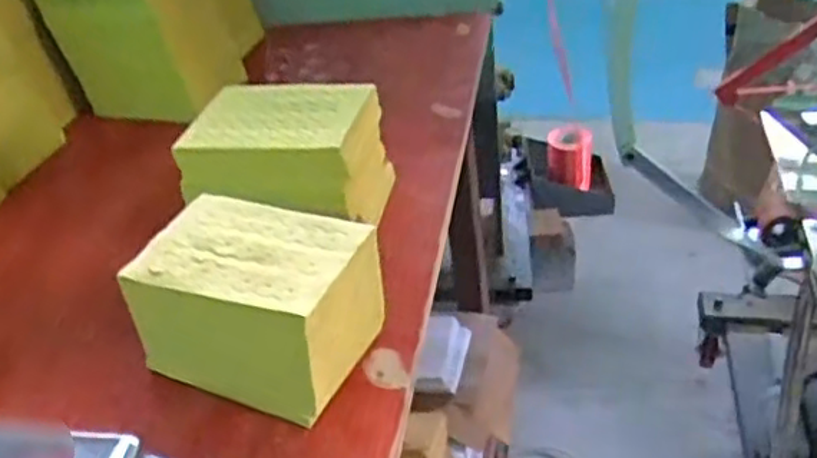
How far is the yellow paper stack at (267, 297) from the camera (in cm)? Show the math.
Edge pixels: (127, 307), (385, 307)
Physical span ≈ 19.8 cm
Span in the image = 385 - 127 = 258 px
Focal length ≈ 800 px
Distance = focal length × physical span / span in the image = 800 × 19.8 / 258 = 61.4 cm
